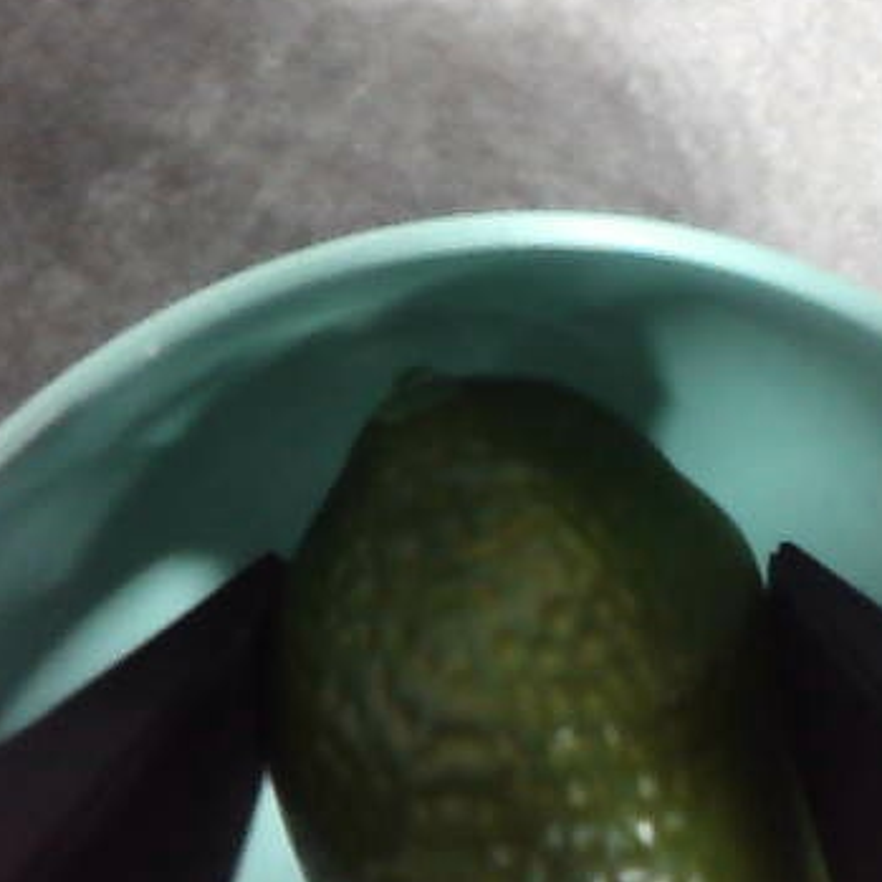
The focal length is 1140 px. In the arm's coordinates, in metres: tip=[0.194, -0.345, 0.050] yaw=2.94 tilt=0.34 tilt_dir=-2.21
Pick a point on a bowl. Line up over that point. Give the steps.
Bowl: pixel (185, 456)
Spot straight below the gripper: (541, 583)
Error right in the image ≈ -0.039 m
Error up in the image ≈ 0.012 m
Image right, in the arm's axes = (cos(yaw), sin(yaw)) = (cos(2.94), sin(2.94)) = (-0.980, 0.200)
Image up, in the arm's axes = (-sin(yaw), cos(yaw)) = (-0.200, -0.980)
Move = error right × image right + error up × image up = -0.039 × (-0.980, 0.200) + 0.012 × (-0.200, -0.980) = (0.036, -0.020) m
Target = tip + move = (0.194, -0.345) + (0.036, -0.020) = (0.230, -0.365) m
Length of the move = √(0.036² + (-0.020)²) = 0.041 m
Already lined up (within 0.02 m)? 0.041 ≥ 0.02, so no
